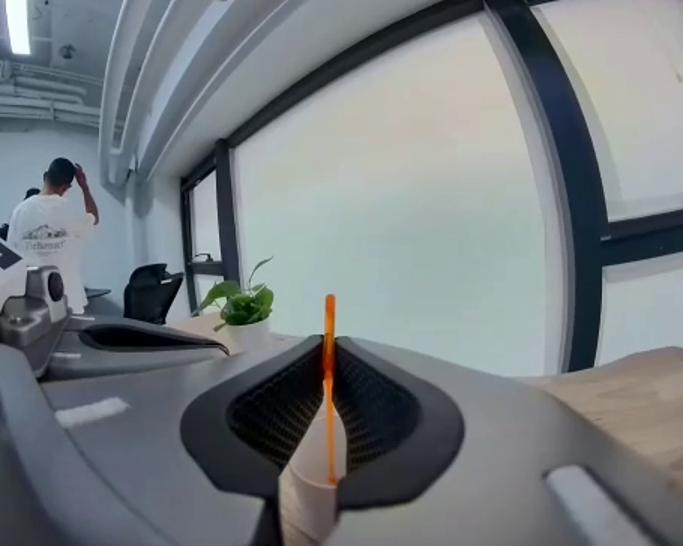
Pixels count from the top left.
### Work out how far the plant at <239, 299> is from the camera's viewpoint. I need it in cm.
Depth: 50.4 cm.

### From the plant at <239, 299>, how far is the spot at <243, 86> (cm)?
approx 94.6 cm

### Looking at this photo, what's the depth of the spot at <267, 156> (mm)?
About 1050 mm.

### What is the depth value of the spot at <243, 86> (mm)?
Depth: 755 mm.

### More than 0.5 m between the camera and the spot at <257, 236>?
Yes.

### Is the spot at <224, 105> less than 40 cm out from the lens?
No.

